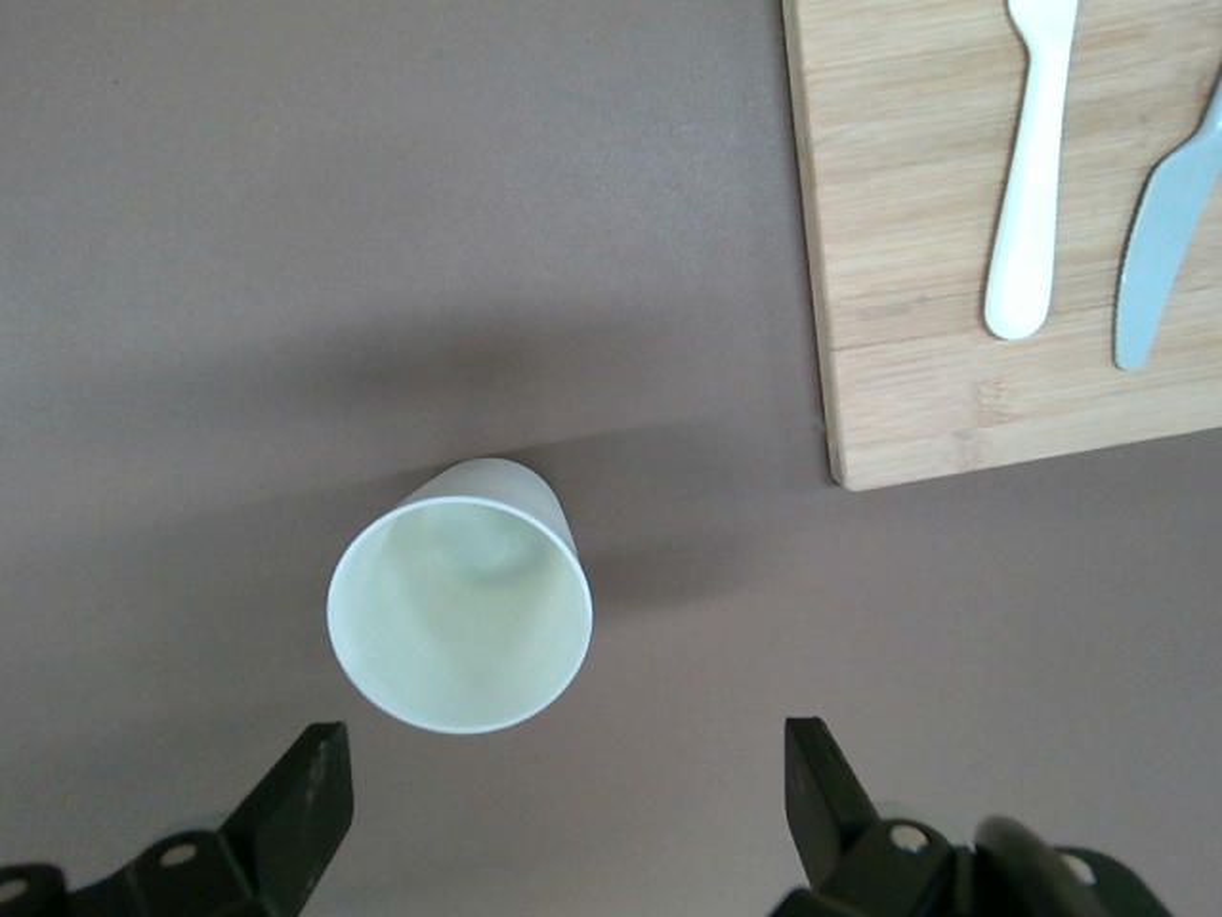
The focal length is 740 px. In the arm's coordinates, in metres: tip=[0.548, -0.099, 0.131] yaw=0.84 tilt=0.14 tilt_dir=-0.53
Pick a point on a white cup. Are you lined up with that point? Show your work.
White cup: pixel (461, 610)
Spot straight below the gripper: (571, 596)
Offset right in the picture ≈ -0.042 m
Offset up in the picture ≈ -0.021 m
Picture right, in the arm's axes = (cos(yaw), sin(yaw)) = (cos(0.84), sin(0.84)) = (0.667, 0.745)
Picture up, in the arm's axes = (-sin(yaw), cos(yaw)) = (-0.745, 0.667)
Move = offset right × picture right + offset up × picture up = -0.042 × (0.667, 0.745) + (-0.021) × (-0.745, 0.667) = (-0.012, -0.045) m
Goal = tip + move = (0.548, -0.099) + (-0.012, -0.045) = (0.536, -0.144) m
Distance to move = √((-0.012)² + (-0.045)²) = 0.047 m
Lined up (within 0.02 m)? 0.047 ≥ 0.02, so no
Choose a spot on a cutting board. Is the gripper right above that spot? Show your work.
Cutting board: pixel (905, 86)
Spot straight below the gripper: (571, 596)
Offset right in the picture ≈ 0.114 m
Offset up in the picture ≈ 0.157 m
Picture right, in the arm's axes = (cos(yaw), sin(yaw)) = (cos(0.84), sin(0.84)) = (0.667, 0.745)
Picture up, in the arm's axes = (-sin(yaw), cos(yaw)) = (-0.745, 0.667)
Move = offset right × picture right + offset up × picture up = 0.114 × (0.667, 0.745) + 0.157 × (-0.745, 0.667) = (-0.041, 0.190) m
Goal = tip + move = (0.548, -0.099) + (-0.041, 0.190) = (0.507, 0.091) m
Distance to move = √((-0.041)² + 0.190²) = 0.194 m
Lined up (within 0.02 m)? 0.194 ≥ 0.02, so no
